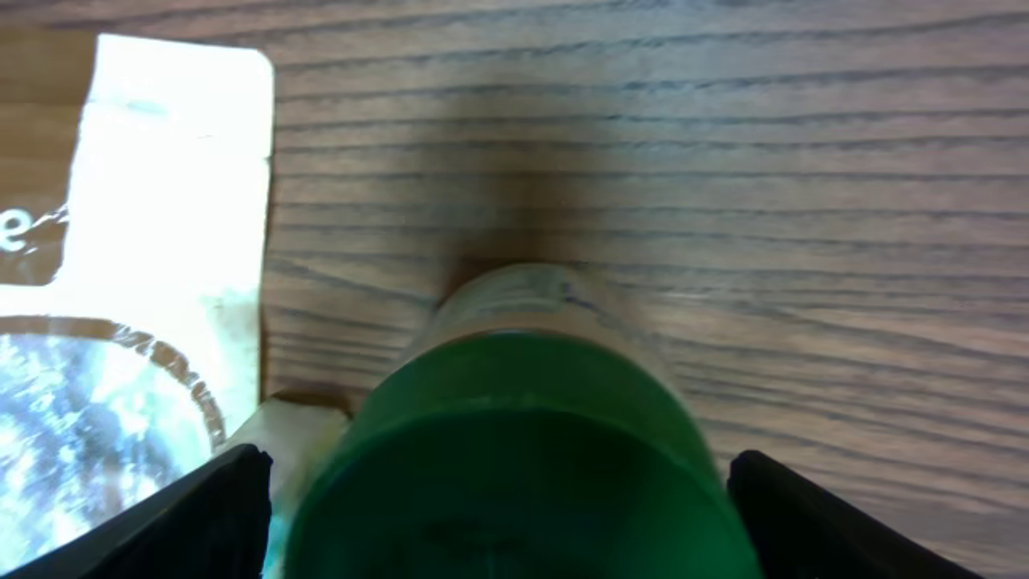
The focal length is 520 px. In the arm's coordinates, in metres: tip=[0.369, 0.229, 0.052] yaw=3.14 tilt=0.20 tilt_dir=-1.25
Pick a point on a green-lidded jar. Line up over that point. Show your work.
Green-lidded jar: at (523, 465)
Going straight down, the gripper lands at: (523, 360)
Offset right in the picture ≈ 0.004 m
Offset up in the picture ≈ 0.020 m (measured parallel to the ground, though from here the point appears below the landing spot)
Picture right, in the arm's axes = (cos(yaw), sin(yaw)) = (cos(3.14), sin(3.14)) = (-1.000, 0.002)
Picture up, in the arm's axes = (-sin(yaw), cos(yaw)) = (-0.002, -1.000)
Move = offset right × picture right + offset up × picture up = 0.004 × (-1.000, 0.002) + 0.020 × (-0.002, -1.000) = (-0.004, -0.020) m
New position = tip + move = (0.369, 0.229) + (-0.004, -0.020) = (0.365, 0.209) m
Length of the move = √((-0.004)² + (-0.020)²) = 0.02040 m
Already lined up (within 0.02 m)? 0.02040 ≥ 0.02, so no
